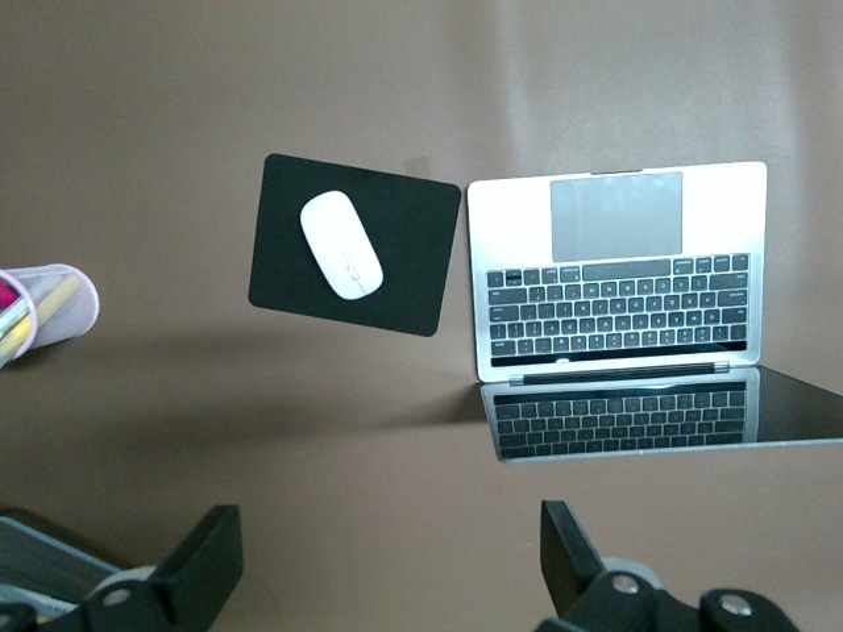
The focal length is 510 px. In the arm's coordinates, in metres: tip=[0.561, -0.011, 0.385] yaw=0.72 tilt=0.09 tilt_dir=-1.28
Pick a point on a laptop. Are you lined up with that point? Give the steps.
Laptop: pixel (615, 282)
Going straight down, the gripper lands at: (429, 318)
Gap right in the picture ≈ 0.195 m
Gap up in the picture ≈ 0.035 m
Picture right, in the arm's axes = (cos(yaw), sin(yaw)) = (cos(0.72), sin(0.72)) = (0.752, 0.659)
Picture up, in the arm's axes = (-sin(yaw), cos(yaw)) = (-0.659, 0.752)
Move = gap right * picture right + gap up * picture up = 0.195 * (0.752, 0.659) + 0.035 * (-0.659, 0.752) = (0.124, 0.155) m
New position = tip + move = (0.561, -0.011) + (0.124, 0.155) = (0.685, 0.144) m
Length of the move = sqrt(0.124^2 + 0.155^2) = 0.198 m
Lined up (within 0.02 m)? 0.198 >= 0.02, so no
